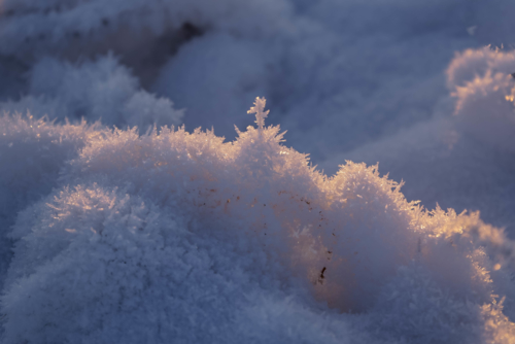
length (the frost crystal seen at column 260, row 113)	14 mm
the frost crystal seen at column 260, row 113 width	8 mm
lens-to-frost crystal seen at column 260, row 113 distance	141 mm
